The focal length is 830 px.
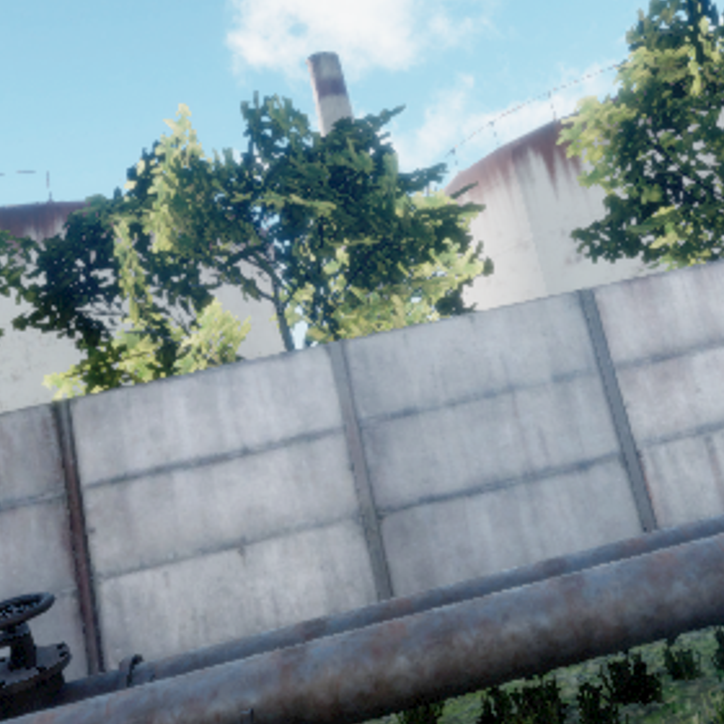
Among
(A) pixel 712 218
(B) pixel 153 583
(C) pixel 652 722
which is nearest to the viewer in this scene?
(C) pixel 652 722

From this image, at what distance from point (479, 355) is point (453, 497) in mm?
1550

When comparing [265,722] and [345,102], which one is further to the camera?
[345,102]

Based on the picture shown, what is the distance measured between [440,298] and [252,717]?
34.6ft

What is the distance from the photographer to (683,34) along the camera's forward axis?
12.8 metres

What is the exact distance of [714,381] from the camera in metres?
9.15

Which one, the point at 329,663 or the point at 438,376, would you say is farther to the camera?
the point at 438,376

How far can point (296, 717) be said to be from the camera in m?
5.89

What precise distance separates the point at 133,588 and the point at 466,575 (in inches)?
133

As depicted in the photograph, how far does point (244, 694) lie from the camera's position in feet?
19.4

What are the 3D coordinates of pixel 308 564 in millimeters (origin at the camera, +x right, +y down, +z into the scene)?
(-491, 2017, 8952)

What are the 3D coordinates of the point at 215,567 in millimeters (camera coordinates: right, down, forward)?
(-1432, 2019, 8960)

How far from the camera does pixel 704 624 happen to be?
6034 millimetres

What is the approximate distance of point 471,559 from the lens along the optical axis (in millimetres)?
8961

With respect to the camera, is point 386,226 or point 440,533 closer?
point 440,533

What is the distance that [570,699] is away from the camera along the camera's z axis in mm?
7697

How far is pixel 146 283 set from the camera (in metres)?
13.8

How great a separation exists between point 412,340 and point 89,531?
3842 millimetres

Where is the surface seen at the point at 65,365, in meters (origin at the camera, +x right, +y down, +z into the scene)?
(-24.85, -0.26, 73.88)

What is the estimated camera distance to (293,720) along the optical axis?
5893mm

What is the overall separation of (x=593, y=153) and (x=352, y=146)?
3.77 meters

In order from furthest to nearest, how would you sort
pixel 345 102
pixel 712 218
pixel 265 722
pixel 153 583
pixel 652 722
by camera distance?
pixel 345 102
pixel 712 218
pixel 153 583
pixel 652 722
pixel 265 722

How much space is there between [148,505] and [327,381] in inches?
86.6
